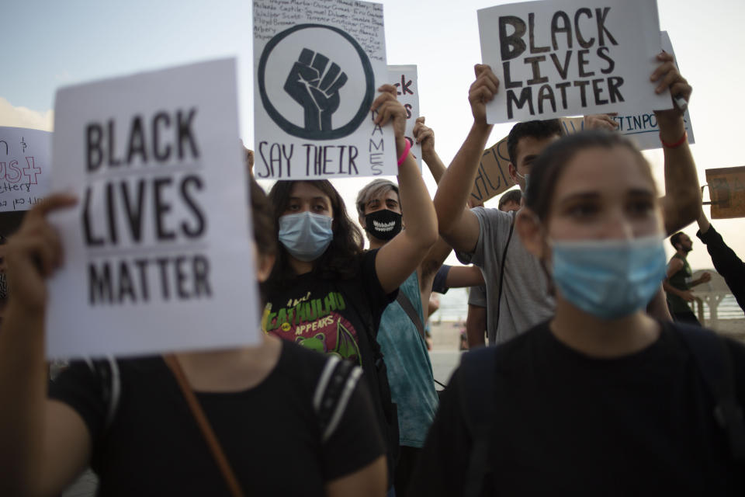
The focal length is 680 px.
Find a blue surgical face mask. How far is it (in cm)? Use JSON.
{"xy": [609, 274], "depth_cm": 97.6}
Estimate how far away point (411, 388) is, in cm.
184.9
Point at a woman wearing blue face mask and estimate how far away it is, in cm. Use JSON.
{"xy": [341, 268], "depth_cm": 159.8}
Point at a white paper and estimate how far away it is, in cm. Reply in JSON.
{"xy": [151, 217], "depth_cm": 92.3}
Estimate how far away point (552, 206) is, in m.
1.05
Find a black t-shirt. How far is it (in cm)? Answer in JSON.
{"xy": [337, 323], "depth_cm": 150.7}
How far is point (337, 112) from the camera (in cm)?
165.8
